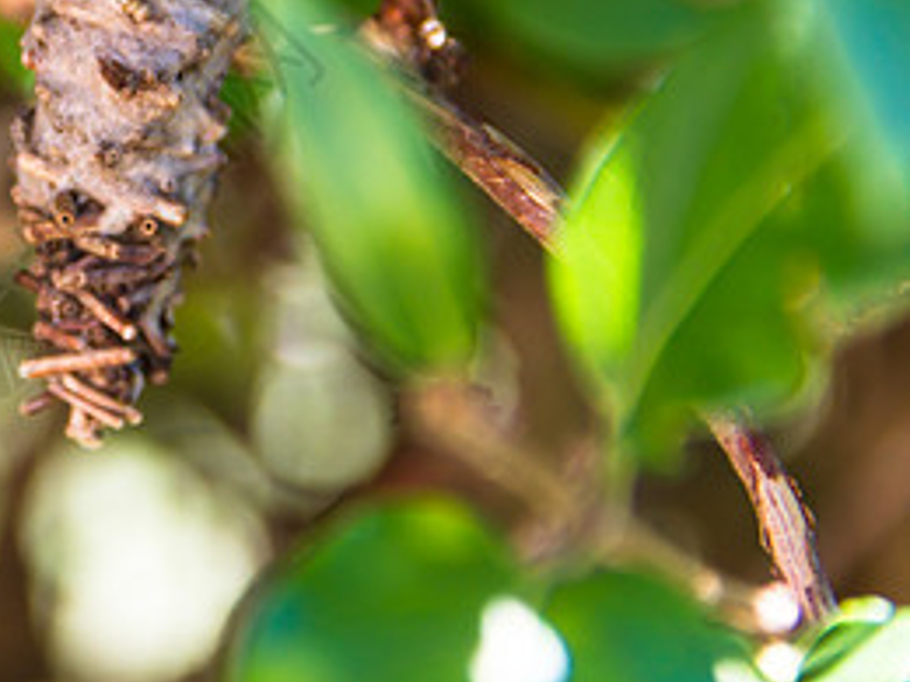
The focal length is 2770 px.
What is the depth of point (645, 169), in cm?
16.5
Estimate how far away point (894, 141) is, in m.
0.133
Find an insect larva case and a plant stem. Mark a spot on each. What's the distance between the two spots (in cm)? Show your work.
Insect larva case: pixel (120, 82), depth ≈ 18.8 cm
Plant stem: pixel (778, 515), depth ≈ 16.9 cm
Gap across the image ≈ 4.8 cm
Depth gap = 18.8 − 16.9 = 1.9 cm
Total distance = √(gap across the image² + depth gap²) = √(4.8² + 1.9²) = 5.2 cm
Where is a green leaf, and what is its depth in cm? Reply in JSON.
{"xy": [698, 243], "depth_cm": 16.4}
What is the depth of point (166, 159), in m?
0.191
